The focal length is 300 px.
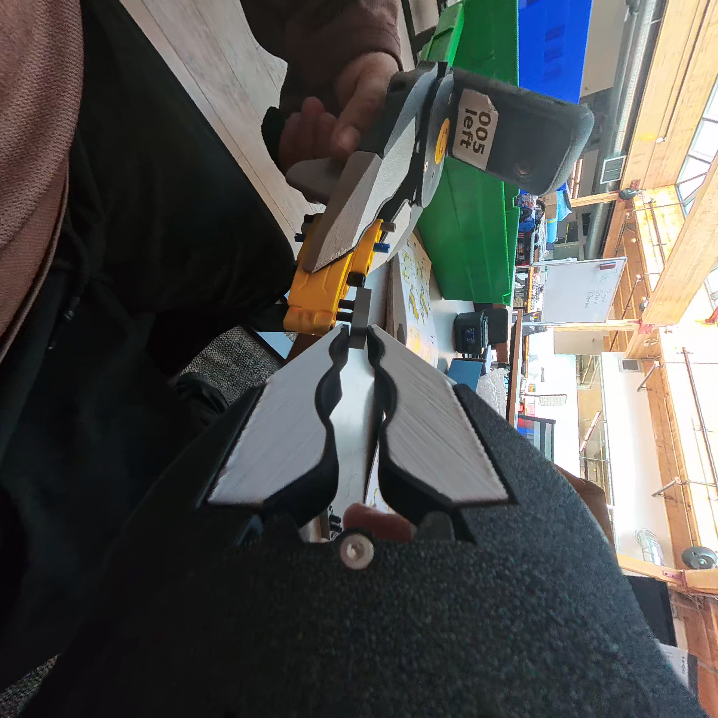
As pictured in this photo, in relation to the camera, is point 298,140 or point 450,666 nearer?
point 450,666

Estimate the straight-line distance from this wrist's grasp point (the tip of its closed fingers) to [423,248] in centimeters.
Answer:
30.9

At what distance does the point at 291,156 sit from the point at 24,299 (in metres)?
0.17

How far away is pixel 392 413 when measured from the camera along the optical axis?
0.300 ft

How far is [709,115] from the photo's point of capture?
15.659 ft

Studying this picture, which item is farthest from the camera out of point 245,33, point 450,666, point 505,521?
point 245,33

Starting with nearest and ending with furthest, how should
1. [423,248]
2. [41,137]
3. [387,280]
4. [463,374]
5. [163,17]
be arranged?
1. [41,137]
2. [387,280]
3. [423,248]
4. [463,374]
5. [163,17]

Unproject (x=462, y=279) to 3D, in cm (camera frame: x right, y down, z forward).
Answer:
(15.3, -11.7, 44.6)

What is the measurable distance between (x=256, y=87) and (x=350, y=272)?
1.21 metres

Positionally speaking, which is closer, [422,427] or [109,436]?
[422,427]

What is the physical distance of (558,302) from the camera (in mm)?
3205

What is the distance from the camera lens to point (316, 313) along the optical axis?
14.2cm

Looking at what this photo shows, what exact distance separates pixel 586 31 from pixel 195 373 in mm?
997

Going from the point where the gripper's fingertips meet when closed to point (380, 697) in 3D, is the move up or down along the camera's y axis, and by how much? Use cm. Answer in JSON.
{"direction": "down", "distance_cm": 5.6}

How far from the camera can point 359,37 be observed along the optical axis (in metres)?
0.18

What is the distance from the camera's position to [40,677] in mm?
583

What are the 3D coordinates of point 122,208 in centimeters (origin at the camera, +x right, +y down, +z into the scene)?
(-15.8, -10.0, 20.1)

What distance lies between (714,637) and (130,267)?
7041 mm

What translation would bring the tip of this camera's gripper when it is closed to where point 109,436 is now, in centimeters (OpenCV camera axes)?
(-15.5, 6.2, 3.4)

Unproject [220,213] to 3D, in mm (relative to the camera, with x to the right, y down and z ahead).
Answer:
(-126, -132, 273)

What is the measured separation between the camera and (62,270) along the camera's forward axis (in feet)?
0.55

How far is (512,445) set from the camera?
7.7cm

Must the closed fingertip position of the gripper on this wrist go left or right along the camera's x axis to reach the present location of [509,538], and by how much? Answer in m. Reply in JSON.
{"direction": "right", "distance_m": 0.029}

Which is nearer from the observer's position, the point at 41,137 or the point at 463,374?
the point at 41,137

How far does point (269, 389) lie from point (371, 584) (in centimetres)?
6.1

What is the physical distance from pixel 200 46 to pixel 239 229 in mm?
936

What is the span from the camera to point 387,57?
0.605 feet
